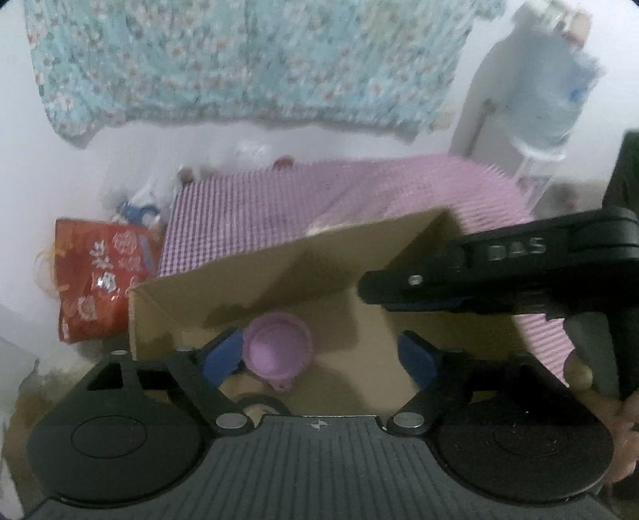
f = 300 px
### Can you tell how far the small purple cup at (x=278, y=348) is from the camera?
The small purple cup at (x=278, y=348) sits about 28.3 cm away.

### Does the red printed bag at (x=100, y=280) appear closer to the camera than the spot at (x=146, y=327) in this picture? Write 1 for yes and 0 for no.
0

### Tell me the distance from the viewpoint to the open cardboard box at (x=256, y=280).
Depth: 26.3 cm.

